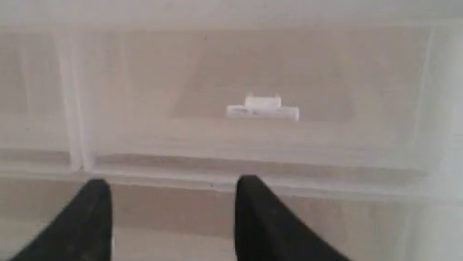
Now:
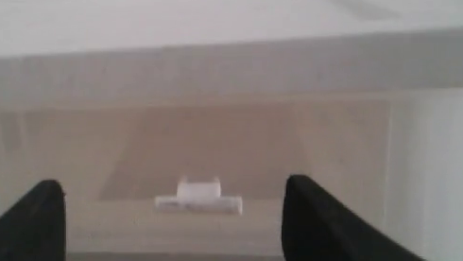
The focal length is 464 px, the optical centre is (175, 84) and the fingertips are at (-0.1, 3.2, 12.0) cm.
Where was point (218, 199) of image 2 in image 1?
[279, 108]
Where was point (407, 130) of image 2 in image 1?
[441, 54]
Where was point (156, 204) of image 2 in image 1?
[228, 111]
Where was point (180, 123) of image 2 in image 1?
[249, 48]
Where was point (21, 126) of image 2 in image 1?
[121, 45]
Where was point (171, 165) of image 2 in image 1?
[238, 83]
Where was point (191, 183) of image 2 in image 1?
[256, 97]
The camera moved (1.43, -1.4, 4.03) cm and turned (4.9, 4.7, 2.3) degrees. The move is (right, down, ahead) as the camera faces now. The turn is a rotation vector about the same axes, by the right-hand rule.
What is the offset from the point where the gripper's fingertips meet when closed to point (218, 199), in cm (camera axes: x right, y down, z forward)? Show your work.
Same point in image 1: (279, 108)
Lens distortion: small
Corrected for the turn = (279, 108) rotated by (-4.9, -4.7, -2.3) degrees = (242, 144)
Disparity in y = 144 − 199 = -55 px
Pixels from centre = 144 − 84 = 60 px
Depth = (focal length × move down − pixels from centre × move ahead) ÷ disparity = (464 × (-1.4) − 60 × 4.03) ÷ (-55) = (-649.6 − 241.8) ÷ (-55) = -891.4 ÷ (-55) = 16.2 cm
Right of the camera = (x − centre x) × depth ÷ focal length = (218 − 175) × 16.2 ÷ 464 = 1.5 cm
Down from the camera = (y − centre y) × depth ÷ focal length = (199 − 84) × 16.2 ÷ 464 = 4.0 cm
From the fingertips = (right, down, depth) − fingertips = (1.5, 4.0, 16.2) − (-0.1, 3.2, 12.0) = (1.6, 0.8, 4.2) cm
Would the fingertips close on that exact spot? no
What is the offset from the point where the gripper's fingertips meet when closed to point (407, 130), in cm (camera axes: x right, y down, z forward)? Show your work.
Same point in image 1: (441, 54)
Lens distortion: small
Corrected for the turn = (441, 54) rotated by (-4.9, -4.7, -2.3) degrees = (391, 85)
Disparity in y = 85 − 130 = -45 px
Pixels from centre = 85 − 84 = 1 px
Depth = (focal length × move down − pixels from centre × move ahead) ÷ disparity = (464 × (-1.4) − 1 × 4.03) ÷ (-45) = (-649.6 − 4.03) ÷ (-45) = -653.63 ÷ (-45) = 14.5 cm
Right of the camera = (x − centre x) × depth ÷ focal length = (407 − 175) × 14.5 ÷ 464 = 7.2 cm
Down from the camera = (y − centre y) × depth ÷ focal length = (130 − 84) × 14.5 ÷ 464 = 1.4 cm
From the fingertips = (right, down, depth) − fingertips = (7.2, 1.4, 14.5) − (-0.1, 3.2, 12.0) = (7.3, -1.8, 2.5) cm
Would the fingertips close on that exact spot? no
